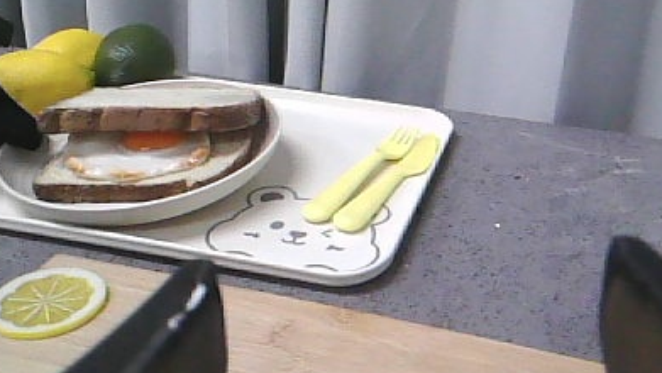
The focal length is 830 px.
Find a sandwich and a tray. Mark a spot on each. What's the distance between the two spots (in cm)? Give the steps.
Sandwich: at (149, 143), depth ≈ 59.5 cm
Tray: at (256, 229), depth ≈ 55.5 cm
Offset across the image ≈ 9.9 cm
Depth offset = 59.5 - 55.5 = 4.0 cm
Straight-line distance = √(offset across the image² + depth offset²) = √(9.9² + 4.0²) = 10.7 cm
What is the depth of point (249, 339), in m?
0.431
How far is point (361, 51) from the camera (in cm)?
78.9
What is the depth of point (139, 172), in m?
0.571
